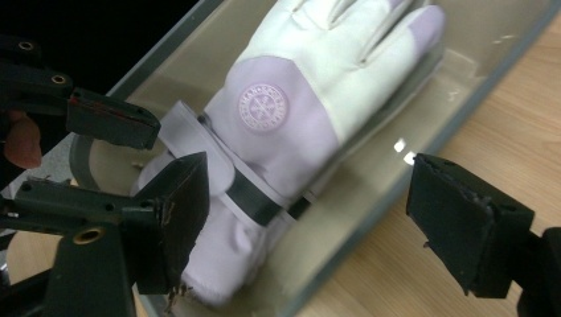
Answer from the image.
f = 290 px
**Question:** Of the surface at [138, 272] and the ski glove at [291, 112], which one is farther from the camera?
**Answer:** the ski glove at [291, 112]

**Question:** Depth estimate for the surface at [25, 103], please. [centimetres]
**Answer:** approx. 13.0 cm

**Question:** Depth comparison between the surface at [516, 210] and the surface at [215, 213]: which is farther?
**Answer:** the surface at [215, 213]

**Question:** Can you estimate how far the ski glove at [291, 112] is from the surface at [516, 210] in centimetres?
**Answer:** approx. 12.3 cm

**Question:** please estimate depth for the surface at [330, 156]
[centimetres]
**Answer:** approx. 16.3 cm

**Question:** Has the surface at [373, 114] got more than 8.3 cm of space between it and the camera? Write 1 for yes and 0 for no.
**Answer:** 1

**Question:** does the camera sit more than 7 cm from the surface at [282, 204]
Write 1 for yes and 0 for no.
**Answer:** 1

